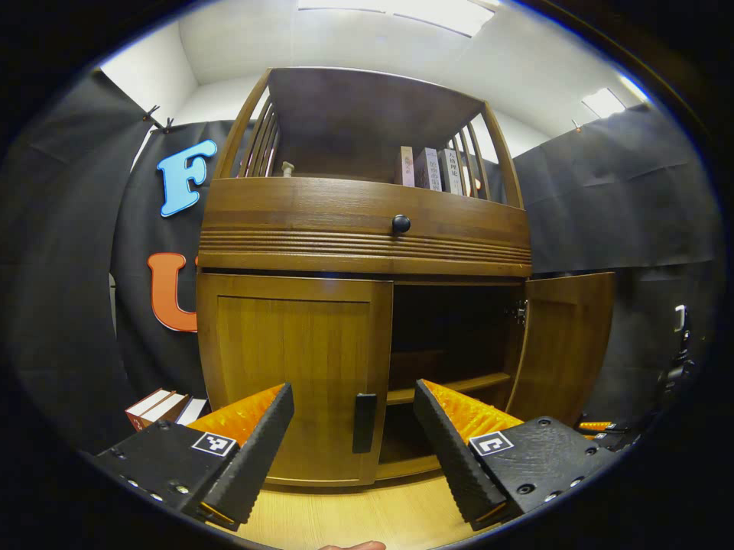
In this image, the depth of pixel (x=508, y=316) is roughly 40.2 cm.
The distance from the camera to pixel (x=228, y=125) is 68.8 cm.
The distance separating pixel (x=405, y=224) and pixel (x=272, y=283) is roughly 19.1 cm.
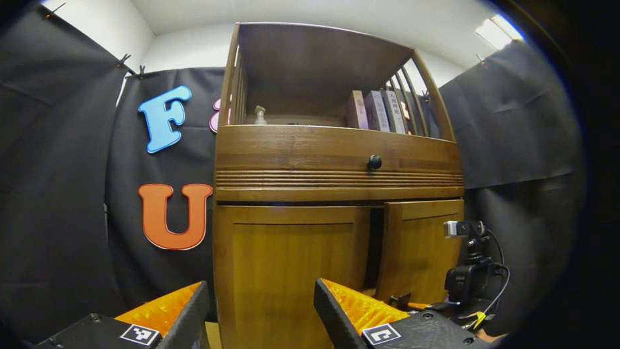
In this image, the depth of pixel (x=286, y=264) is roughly 31.3 cm.
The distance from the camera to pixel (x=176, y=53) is 114.2 cm.
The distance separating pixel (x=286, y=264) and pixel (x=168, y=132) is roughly 72.2 cm.
